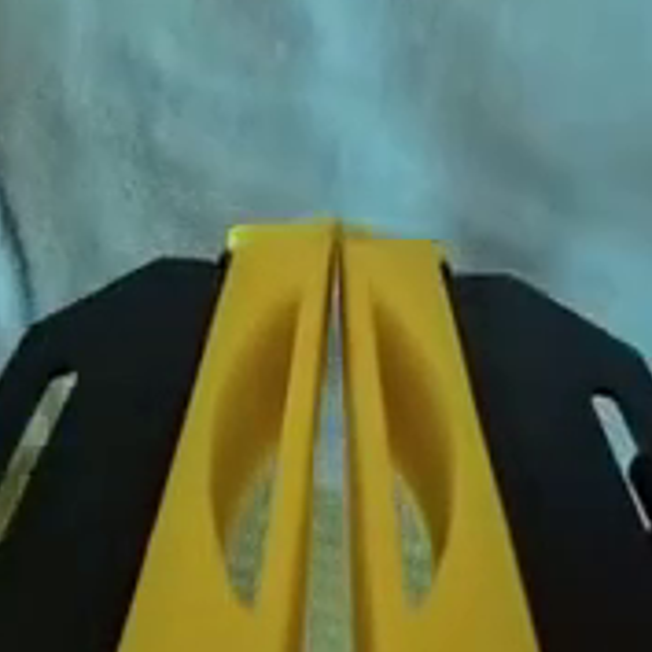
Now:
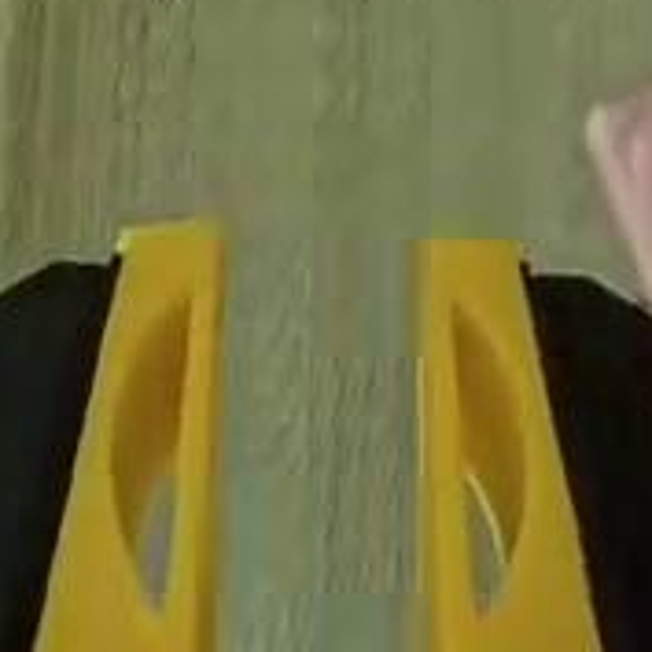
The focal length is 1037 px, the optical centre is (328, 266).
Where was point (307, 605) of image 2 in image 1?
out of view
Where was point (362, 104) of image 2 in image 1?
out of view
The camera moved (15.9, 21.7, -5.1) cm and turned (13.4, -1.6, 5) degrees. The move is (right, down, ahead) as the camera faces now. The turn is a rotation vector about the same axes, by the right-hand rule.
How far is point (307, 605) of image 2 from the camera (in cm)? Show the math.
Same point in image 1: out of view, so can't triangulate
Depth ≈ 25.0 cm
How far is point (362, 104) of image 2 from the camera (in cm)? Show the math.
Same point in image 1: out of view, so can't triangulate
Depth ≈ 24.5 cm
